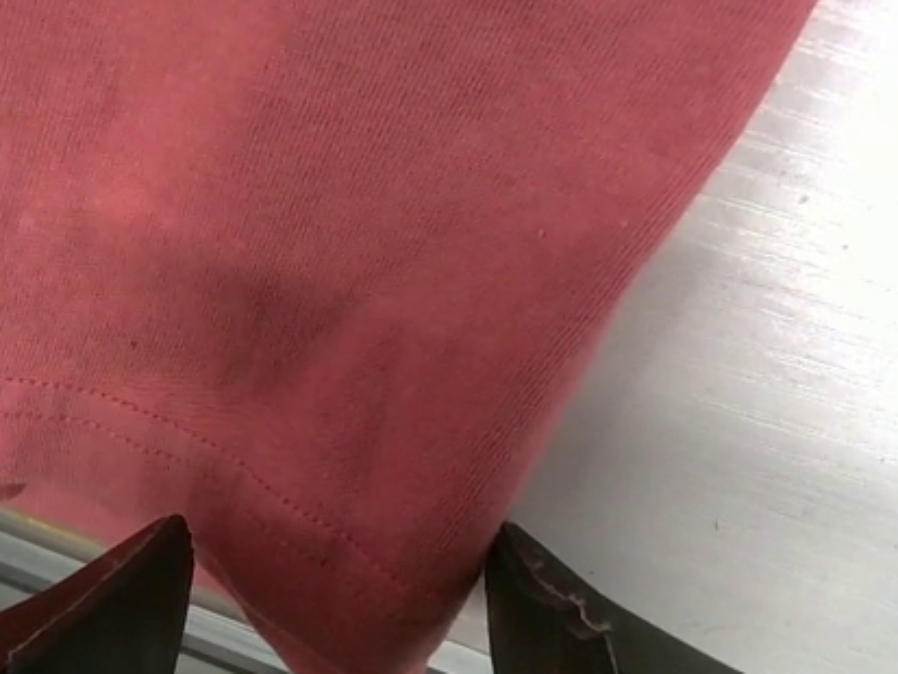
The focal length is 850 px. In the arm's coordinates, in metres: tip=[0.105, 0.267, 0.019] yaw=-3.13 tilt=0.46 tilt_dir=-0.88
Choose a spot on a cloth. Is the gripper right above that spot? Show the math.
Cloth: pixel (244, 225)
Spot straight below the gripper: (336, 544)
Gap right in the picture ≈ -0.012 m
Gap up in the picture ≈ 0.055 m
Picture right, in the arm's axes = (cos(yaw), sin(yaw)) = (cos(-3.13), sin(-3.13)) = (-1.000, -0.012)
Picture up, in the arm's axes = (-sin(yaw), cos(yaw)) = (0.012, -1.000)
Move = gap right * picture right + gap up * picture up = -0.012 * (-1.000, -0.012) + 0.055 * (0.012, -1.000) = (0.013, -0.055) m
Goal = tip + move = (0.105, 0.267) + (0.013, -0.055) = (0.118, 0.212) m
Distance to move = sqrt(0.013^2 + (-0.055)^2) = 0.057 m
Lined up (within 0.02 m)? 0.057 >= 0.02, so no
